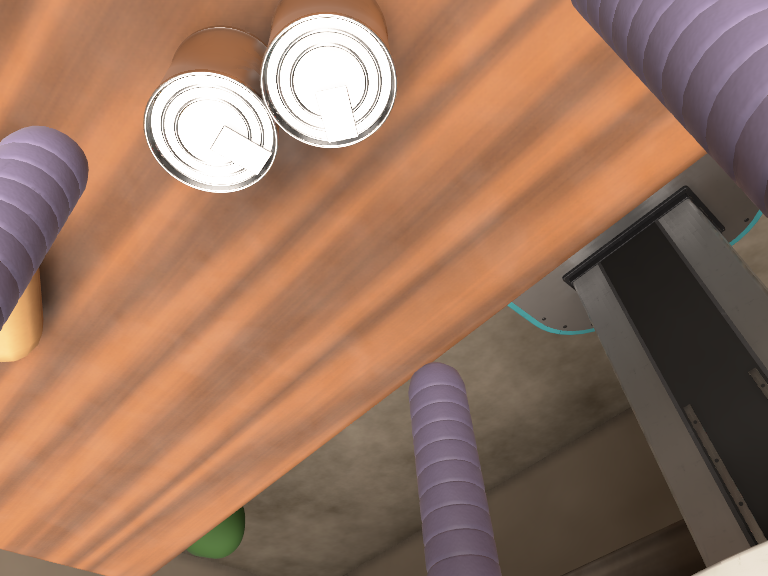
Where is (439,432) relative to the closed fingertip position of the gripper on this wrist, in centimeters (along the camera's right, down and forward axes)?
(2.0, 6.0, 1.6)

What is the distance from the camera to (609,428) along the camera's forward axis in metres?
1.873

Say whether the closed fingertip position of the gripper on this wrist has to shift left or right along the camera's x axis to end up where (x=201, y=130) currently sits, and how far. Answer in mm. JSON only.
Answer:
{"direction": "left", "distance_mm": 76}

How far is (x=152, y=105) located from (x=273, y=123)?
0.051 m

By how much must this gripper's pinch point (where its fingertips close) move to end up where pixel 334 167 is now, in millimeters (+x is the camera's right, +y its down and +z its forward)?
(-23, -48, 202)

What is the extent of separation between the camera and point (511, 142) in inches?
13.32

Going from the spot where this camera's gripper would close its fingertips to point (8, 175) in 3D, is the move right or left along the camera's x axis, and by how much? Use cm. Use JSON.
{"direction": "left", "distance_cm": 6.1}

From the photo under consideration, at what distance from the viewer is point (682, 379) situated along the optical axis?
85.5cm

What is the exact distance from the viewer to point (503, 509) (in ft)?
6.665

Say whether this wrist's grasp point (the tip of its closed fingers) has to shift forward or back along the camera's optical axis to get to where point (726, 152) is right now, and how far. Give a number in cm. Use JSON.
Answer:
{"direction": "back", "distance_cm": 7.9}

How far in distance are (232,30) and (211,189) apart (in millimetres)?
78

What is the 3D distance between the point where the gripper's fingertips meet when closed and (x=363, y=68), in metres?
0.130

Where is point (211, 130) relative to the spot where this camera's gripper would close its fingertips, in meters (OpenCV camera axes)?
(-0.071, -0.048, 0.123)

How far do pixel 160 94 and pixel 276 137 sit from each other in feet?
0.166

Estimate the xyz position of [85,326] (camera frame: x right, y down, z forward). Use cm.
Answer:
(-20.5, 2.6, 40.8)

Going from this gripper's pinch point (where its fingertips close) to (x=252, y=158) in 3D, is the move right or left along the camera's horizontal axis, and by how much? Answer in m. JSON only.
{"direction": "left", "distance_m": 0.055}

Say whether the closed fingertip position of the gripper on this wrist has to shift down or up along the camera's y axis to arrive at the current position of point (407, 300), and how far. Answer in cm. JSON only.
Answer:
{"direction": "down", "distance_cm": 3.0}

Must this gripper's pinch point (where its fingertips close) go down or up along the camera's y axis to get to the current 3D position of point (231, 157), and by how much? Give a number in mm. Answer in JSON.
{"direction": "up", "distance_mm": 37}

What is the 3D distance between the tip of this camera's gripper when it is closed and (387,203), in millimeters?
222

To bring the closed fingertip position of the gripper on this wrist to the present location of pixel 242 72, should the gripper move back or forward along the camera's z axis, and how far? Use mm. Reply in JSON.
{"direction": "forward", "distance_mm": 116}
